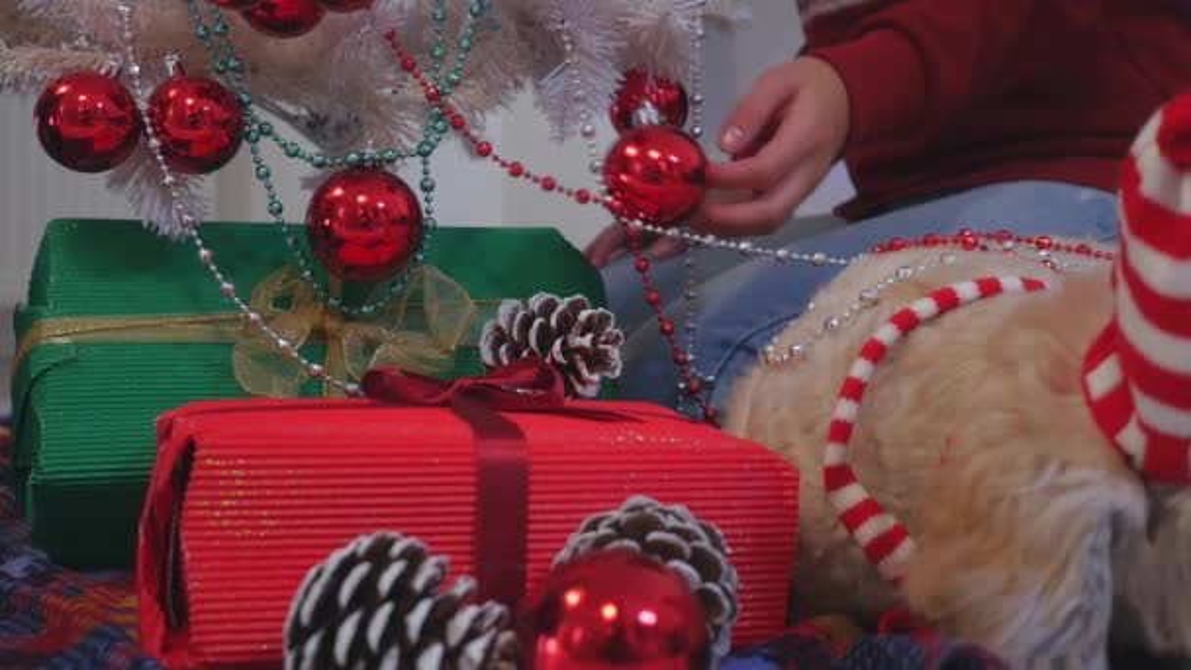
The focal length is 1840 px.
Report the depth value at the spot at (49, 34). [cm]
The depth is 111.3 cm.
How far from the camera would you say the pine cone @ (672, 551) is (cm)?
Depth: 79.2 cm.
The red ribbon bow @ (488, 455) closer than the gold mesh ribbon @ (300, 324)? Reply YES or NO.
YES
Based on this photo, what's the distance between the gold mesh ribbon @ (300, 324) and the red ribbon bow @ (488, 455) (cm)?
Roughly 26.6 cm.
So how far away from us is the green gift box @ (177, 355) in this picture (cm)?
103.3 cm.
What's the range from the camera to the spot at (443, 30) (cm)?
Looks like 111.8 cm.
